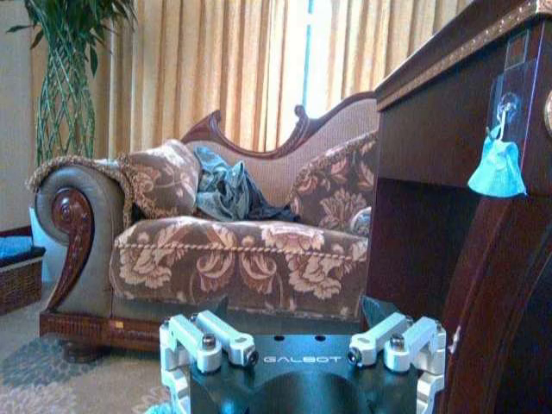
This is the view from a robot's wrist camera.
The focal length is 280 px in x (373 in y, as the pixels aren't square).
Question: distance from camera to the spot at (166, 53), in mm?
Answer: 2415 mm

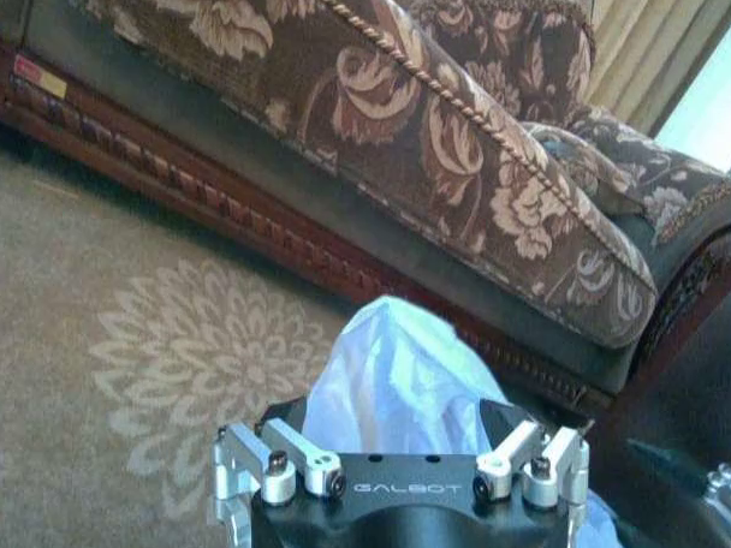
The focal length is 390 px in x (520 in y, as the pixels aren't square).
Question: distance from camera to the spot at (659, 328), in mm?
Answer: 1097 mm

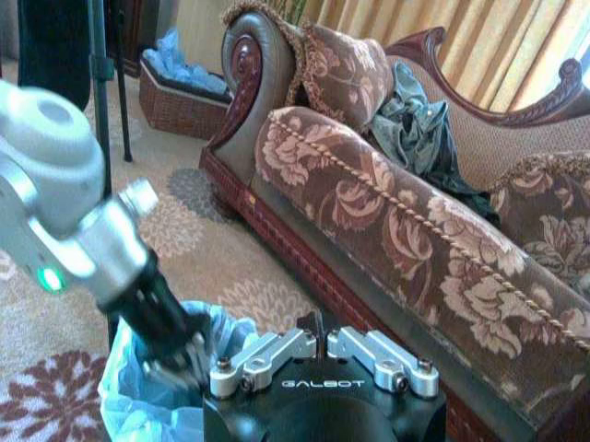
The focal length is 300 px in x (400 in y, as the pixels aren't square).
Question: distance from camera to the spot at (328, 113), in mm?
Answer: 1012 mm

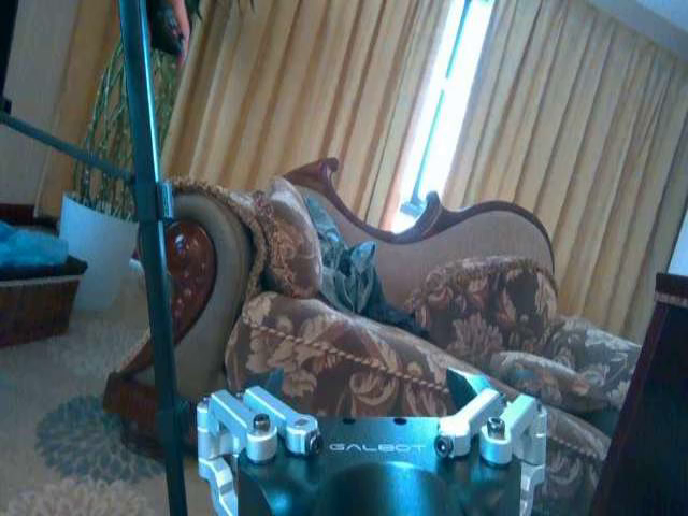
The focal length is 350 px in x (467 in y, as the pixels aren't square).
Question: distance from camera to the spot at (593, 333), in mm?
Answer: 1575 mm

